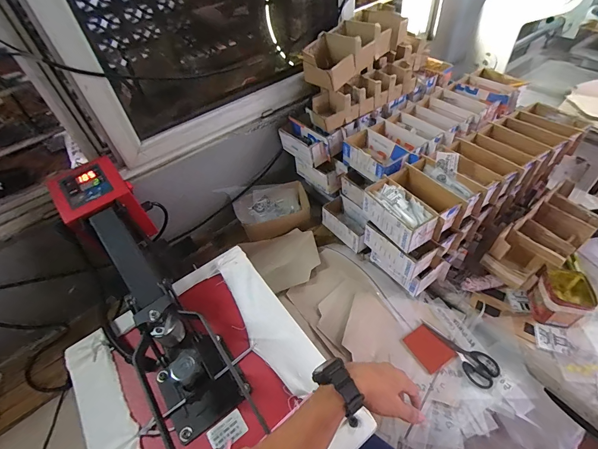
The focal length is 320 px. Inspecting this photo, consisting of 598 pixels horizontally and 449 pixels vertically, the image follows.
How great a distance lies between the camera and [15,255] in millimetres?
628

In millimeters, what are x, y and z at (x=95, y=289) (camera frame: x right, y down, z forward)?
(-566, 181, 893)

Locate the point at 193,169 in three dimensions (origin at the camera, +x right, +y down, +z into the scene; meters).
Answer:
(-0.294, -0.154, 0.897)

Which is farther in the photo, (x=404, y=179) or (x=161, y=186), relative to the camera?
(x=161, y=186)

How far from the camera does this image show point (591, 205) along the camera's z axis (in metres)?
0.912

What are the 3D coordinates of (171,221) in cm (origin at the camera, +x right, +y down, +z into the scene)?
(-36.2, -0.9, 90.8)

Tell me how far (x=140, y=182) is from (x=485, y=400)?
36.45 inches

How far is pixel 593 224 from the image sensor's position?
0.791 metres

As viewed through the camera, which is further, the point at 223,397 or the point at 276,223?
the point at 276,223

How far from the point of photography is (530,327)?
0.719m

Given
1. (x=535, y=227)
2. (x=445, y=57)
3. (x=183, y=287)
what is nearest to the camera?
(x=183, y=287)

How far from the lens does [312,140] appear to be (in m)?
0.935

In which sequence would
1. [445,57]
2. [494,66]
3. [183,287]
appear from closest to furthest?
[183,287]
[494,66]
[445,57]

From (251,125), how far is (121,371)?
2.260 feet

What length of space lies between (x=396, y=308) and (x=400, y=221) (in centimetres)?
25.3

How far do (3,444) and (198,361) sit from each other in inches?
23.49

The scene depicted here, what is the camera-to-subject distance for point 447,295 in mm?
793

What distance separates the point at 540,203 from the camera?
0.830m

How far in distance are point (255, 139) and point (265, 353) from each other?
0.621 metres

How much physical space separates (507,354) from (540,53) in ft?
5.296

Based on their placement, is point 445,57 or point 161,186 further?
point 445,57

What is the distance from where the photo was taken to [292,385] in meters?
0.567

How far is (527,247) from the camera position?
0.762 meters
